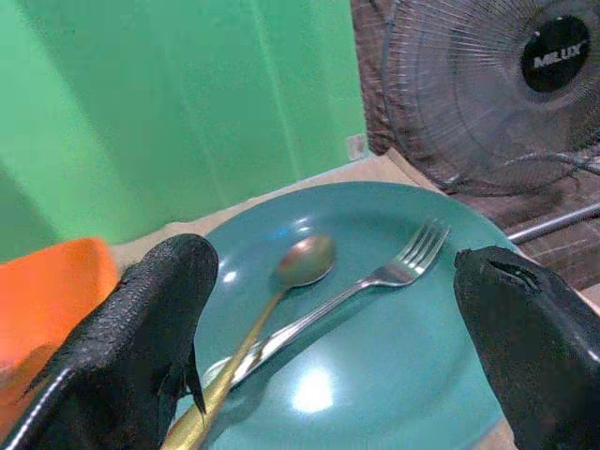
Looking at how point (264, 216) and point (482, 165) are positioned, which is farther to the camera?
point (482, 165)

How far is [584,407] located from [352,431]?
0.136 metres

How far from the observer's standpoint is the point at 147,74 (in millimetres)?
314

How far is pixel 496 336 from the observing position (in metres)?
0.081

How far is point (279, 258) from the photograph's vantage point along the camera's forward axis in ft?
0.931

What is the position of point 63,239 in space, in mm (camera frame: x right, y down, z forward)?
(-235, 13, 366)

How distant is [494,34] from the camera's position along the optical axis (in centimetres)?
49.3

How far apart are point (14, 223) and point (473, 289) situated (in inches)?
15.84

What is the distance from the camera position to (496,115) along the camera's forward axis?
1.787 feet

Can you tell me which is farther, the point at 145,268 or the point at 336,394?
the point at 336,394

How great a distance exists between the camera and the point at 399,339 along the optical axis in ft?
0.690

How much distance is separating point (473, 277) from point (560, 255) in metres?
0.651

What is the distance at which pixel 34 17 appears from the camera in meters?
0.277

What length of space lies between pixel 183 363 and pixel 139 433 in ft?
0.055

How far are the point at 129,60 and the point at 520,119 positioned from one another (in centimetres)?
51.9

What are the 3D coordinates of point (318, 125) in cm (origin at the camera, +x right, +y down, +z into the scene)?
(1.4, -10.0, 37.7)

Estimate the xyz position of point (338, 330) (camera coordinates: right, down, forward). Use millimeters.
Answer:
(20, 62, 226)

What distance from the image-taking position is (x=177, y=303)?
0.251 ft

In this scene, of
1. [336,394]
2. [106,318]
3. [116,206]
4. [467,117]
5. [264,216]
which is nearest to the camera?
[106,318]

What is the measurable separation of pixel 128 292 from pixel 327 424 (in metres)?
0.148

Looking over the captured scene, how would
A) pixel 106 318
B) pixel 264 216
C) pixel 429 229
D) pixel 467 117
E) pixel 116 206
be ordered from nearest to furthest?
1. pixel 106 318
2. pixel 429 229
3. pixel 264 216
4. pixel 116 206
5. pixel 467 117

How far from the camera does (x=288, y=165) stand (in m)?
0.391

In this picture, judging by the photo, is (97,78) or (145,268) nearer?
(145,268)
